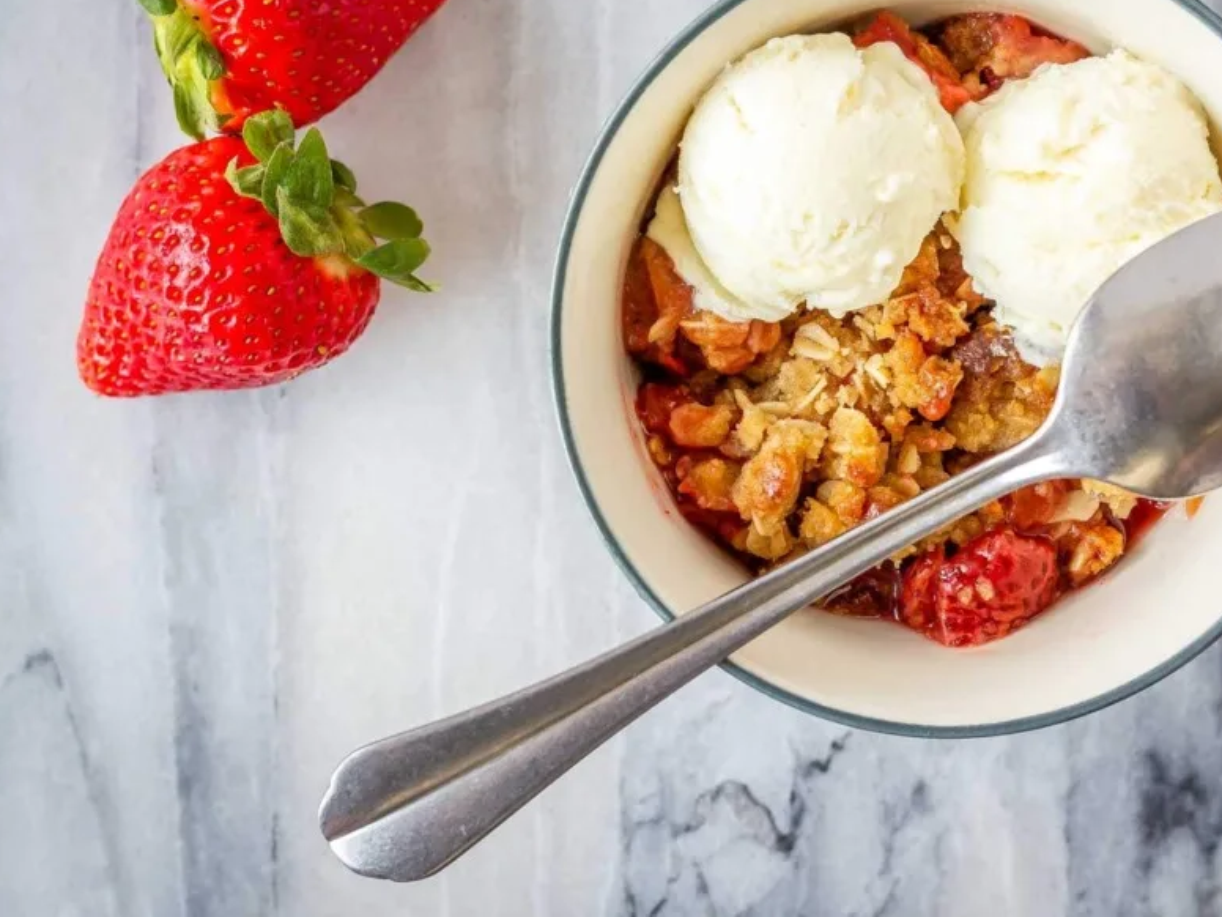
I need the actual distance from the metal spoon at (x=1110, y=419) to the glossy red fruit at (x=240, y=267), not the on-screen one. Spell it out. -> five inches
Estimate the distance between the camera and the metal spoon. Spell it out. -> twelve inches
